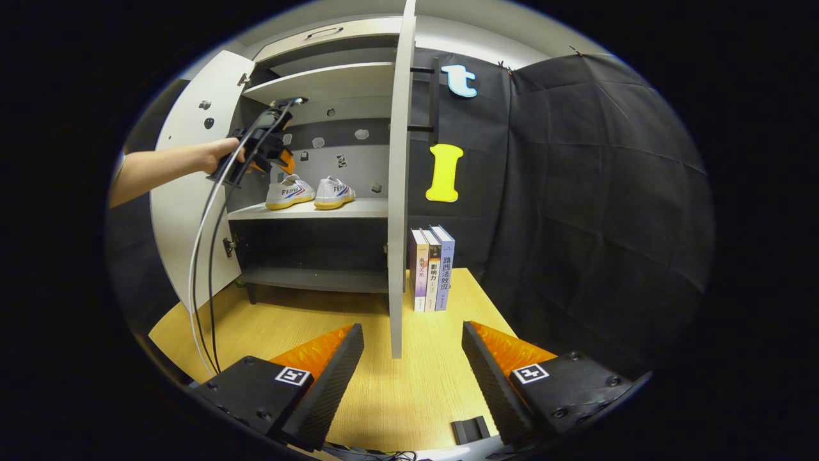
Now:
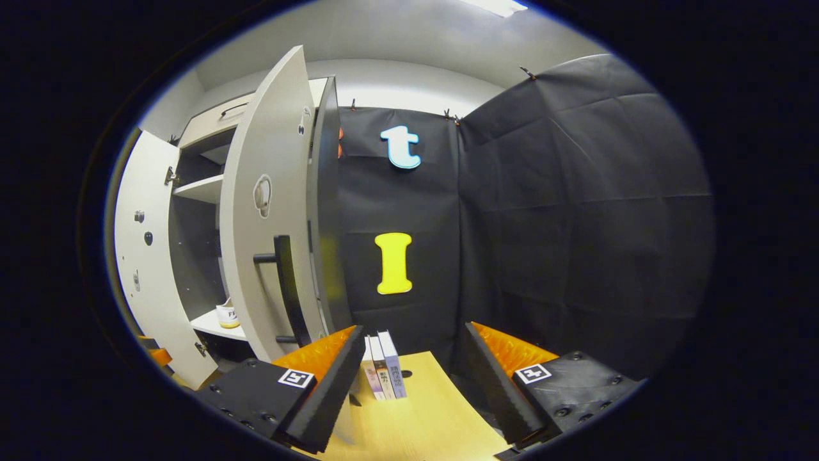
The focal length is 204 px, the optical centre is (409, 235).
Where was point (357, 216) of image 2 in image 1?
[416, 126]
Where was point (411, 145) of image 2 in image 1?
[468, 80]
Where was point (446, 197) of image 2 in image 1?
[497, 126]
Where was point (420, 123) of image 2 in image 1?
[477, 66]
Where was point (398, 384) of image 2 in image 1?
[444, 286]
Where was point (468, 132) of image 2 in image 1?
[520, 81]
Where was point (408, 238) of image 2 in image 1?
[460, 152]
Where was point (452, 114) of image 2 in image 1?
[505, 66]
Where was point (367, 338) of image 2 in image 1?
[419, 231]
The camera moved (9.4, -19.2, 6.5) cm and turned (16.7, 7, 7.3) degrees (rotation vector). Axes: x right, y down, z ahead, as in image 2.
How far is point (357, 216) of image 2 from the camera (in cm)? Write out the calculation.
Match in image 1: (416, 126)
Lens distortion: too large to triangulate
Depth by eye ≈ 81.2 cm
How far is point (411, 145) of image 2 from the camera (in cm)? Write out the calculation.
Match in image 1: (468, 80)
Lens distortion: too large to triangulate
Depth by eye ≈ 93.2 cm
